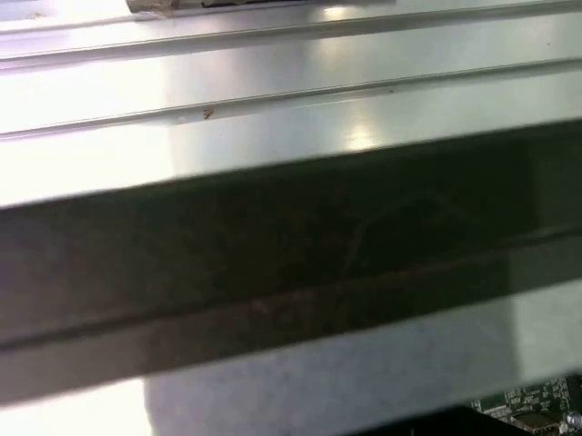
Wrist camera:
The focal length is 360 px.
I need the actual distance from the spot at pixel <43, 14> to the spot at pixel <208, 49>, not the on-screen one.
8.9cm
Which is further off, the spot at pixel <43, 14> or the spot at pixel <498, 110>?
the spot at pixel <498, 110>
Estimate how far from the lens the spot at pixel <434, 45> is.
22.4cm
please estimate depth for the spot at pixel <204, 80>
20.6cm
